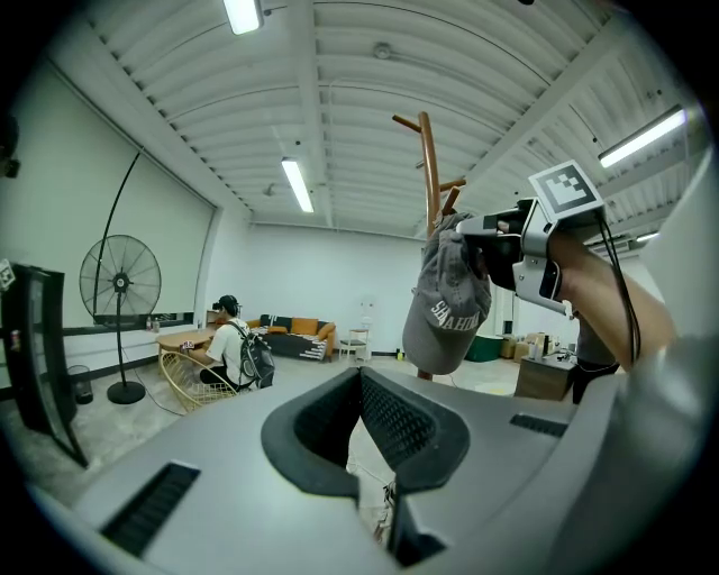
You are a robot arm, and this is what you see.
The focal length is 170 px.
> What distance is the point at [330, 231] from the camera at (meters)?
Depth: 4.614 meters.
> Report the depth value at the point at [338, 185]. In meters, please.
Estimated at 3.134 meters.
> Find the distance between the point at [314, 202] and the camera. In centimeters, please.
About 374.2 centimeters from the camera.
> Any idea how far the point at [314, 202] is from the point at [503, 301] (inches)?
It comes to 270.1 inches.
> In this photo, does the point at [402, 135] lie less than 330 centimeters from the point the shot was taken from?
Yes.
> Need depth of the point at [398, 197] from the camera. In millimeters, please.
Somewhere near 3362 millimeters.
